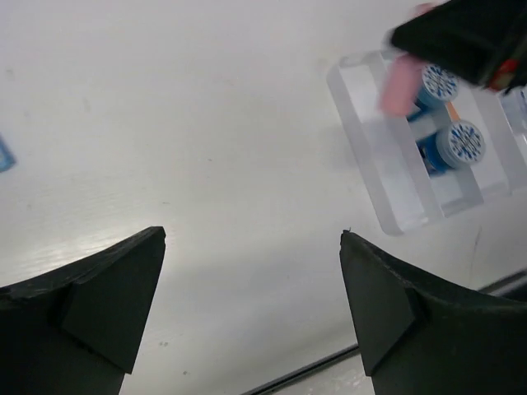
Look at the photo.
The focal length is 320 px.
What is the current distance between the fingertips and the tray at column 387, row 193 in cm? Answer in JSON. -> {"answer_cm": 36.6}
